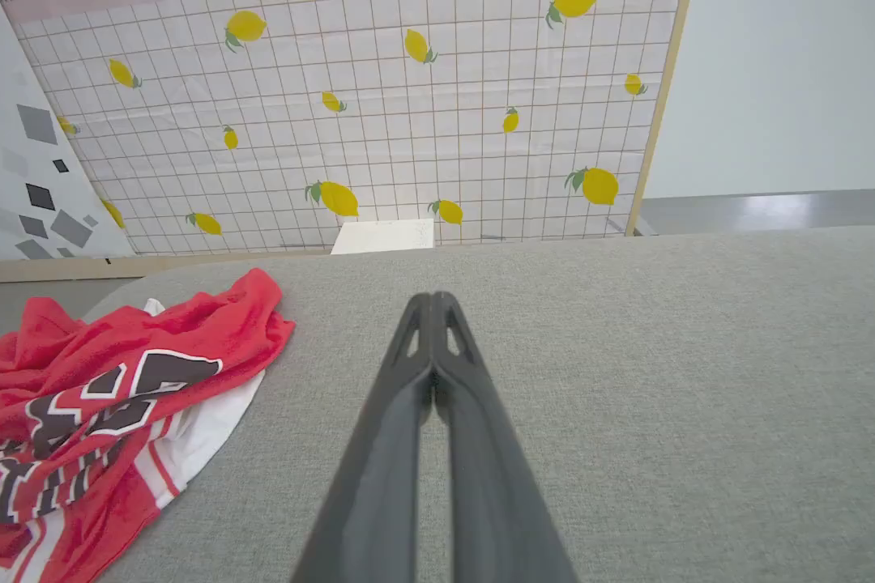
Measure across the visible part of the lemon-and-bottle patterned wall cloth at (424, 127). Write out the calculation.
True span ≈ 123.8 cm
Edges: (62, 127), (649, 127)
Apparent span = 649 − 62 = 587 px
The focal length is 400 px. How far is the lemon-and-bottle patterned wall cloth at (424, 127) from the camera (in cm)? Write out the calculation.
Distance from the camera = focal length × true span ÷ apparent span = 400 × 123.8 ÷ 587 = 84.4 cm
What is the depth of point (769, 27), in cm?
82.8
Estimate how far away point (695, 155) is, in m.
0.999
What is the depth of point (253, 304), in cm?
30.7
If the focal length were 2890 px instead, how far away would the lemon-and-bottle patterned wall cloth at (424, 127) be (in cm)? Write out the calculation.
Distance from the camera = focal length × true span ÷ apparent span = 2890 × 123.8 ÷ 587 = 609.5 cm
